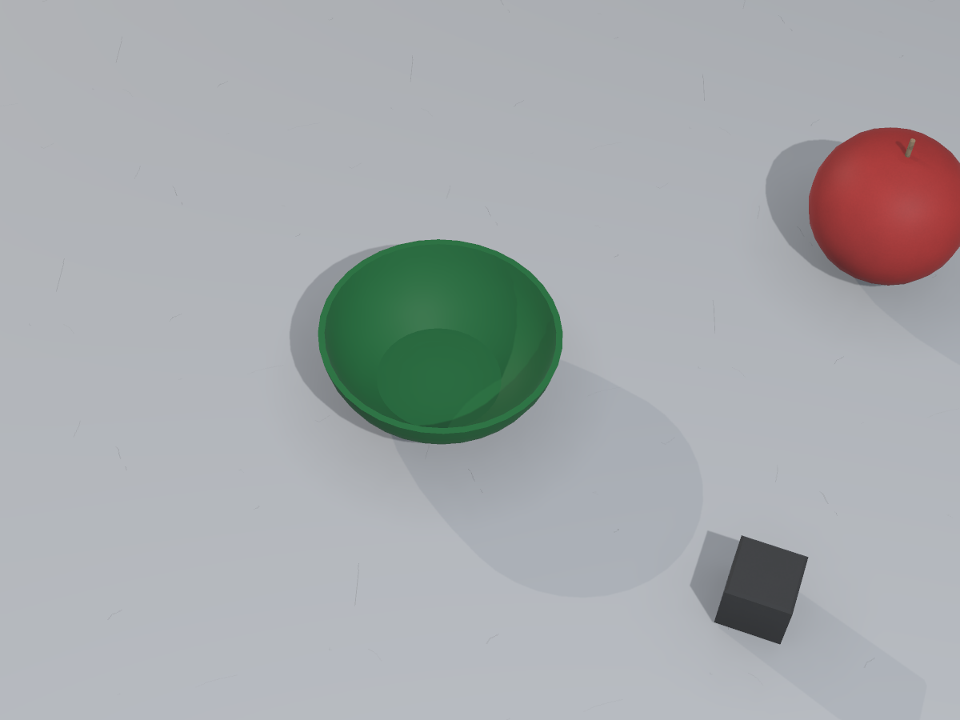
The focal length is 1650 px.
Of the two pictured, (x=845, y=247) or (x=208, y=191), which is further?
(x=208, y=191)

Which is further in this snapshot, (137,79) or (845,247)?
(137,79)

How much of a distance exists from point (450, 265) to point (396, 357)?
0.051 metres

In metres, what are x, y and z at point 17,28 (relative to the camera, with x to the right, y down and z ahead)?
(-0.257, -0.184, 0.918)

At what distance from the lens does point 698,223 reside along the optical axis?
33.55 inches

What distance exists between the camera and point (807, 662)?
0.705 m

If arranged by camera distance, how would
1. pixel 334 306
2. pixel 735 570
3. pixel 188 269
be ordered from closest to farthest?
pixel 735 570
pixel 334 306
pixel 188 269

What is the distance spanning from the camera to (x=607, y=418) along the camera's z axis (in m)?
0.777

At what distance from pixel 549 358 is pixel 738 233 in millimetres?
150

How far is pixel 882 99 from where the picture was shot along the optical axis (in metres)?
0.912

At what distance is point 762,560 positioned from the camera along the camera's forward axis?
27.57 inches

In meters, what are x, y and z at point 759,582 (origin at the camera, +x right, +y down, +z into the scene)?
(0.117, 0.093, 0.694)

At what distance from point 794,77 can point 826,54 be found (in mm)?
28

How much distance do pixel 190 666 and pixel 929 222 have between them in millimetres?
395

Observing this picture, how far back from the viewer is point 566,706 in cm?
68.8

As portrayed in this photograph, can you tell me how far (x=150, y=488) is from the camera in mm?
743

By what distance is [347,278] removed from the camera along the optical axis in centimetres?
77.0
